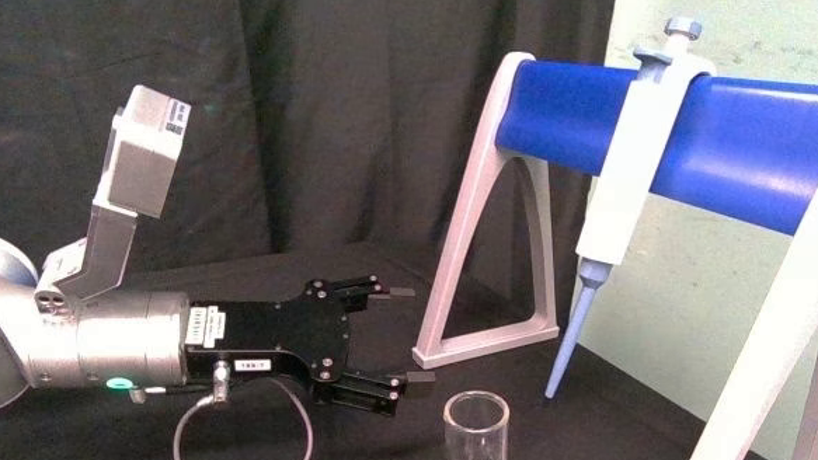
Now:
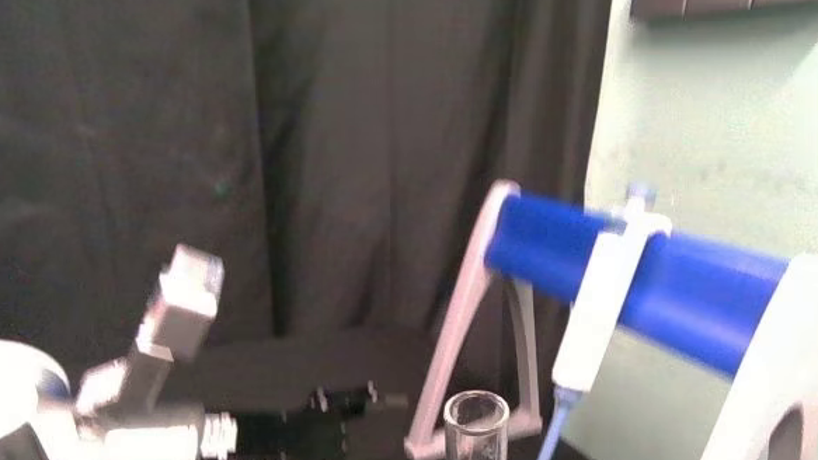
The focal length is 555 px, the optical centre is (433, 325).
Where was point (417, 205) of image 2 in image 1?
[419, 107]
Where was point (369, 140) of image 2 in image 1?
[364, 32]
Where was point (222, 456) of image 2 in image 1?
[209, 343]
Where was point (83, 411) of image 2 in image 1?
[43, 287]
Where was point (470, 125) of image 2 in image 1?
[475, 14]
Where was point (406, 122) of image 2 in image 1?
[404, 11]
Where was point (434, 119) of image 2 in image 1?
[435, 7]
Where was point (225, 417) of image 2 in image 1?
[212, 309]
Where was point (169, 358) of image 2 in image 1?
[132, 213]
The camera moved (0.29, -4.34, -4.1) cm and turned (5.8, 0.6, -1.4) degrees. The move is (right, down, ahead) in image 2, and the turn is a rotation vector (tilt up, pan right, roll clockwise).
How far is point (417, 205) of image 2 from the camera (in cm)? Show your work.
Same point in image 1: (419, 107)
Lens distortion: small
Without the rotation = (419, 107) rotated by (-5.8, -0.6, 1.4) degrees = (418, 169)
Disparity in y = 169 - 205 = -36 px
Pixels from centre = 169 - 325 = -156 px
Depth = (focal length × move down - pixels from centre × move ahead) / disparity = (555 × (-4.34) - (-156) × (-4.1)) / (-36) = (-2408.7 - 639.6) / (-36) = -3048.3 / (-36) = 84.7 cm
